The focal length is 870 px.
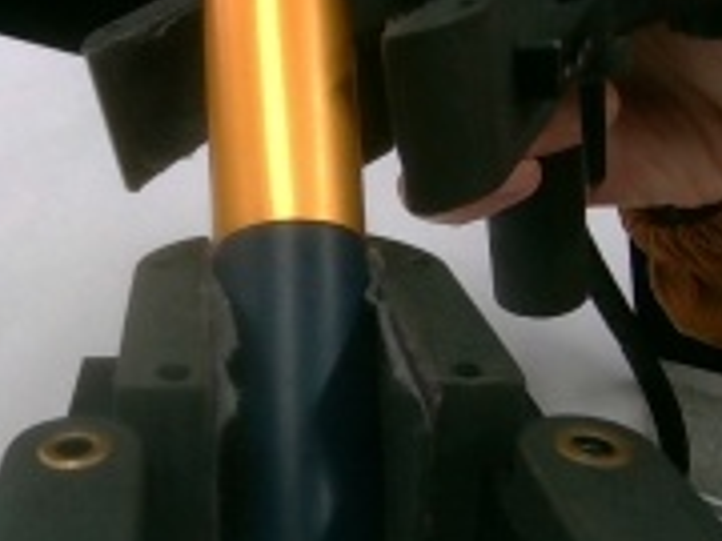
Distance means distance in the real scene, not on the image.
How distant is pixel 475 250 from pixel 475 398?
15.12 inches

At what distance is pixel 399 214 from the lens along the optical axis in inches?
18.29

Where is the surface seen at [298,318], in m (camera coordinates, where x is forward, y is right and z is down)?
(0.080, -0.006, 0.004)

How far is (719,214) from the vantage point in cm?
26.5

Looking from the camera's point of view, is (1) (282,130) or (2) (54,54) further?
(2) (54,54)

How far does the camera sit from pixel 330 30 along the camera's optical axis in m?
0.096

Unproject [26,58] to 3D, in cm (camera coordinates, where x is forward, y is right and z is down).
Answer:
(55.7, -22.5, -14.4)

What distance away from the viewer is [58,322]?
32.1cm

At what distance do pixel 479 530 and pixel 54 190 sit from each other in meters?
0.376

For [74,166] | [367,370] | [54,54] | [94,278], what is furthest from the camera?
[54,54]

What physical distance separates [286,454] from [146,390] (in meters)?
0.015

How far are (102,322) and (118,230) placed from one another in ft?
0.243

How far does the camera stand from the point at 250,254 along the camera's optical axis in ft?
0.272

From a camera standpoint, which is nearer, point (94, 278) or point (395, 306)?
point (395, 306)

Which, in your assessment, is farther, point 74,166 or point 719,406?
point 719,406

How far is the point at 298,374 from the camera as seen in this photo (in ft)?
0.256

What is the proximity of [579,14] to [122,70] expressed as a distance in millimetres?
63

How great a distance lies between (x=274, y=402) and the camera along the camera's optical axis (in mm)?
77

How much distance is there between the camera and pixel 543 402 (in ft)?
1.156

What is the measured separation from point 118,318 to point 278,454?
27.1 cm

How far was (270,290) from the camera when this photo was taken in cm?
8.1

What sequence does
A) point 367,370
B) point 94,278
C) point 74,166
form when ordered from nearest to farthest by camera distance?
point 367,370 < point 94,278 < point 74,166

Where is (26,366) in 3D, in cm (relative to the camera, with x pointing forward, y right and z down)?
(29.4, -11.8, 3.4)
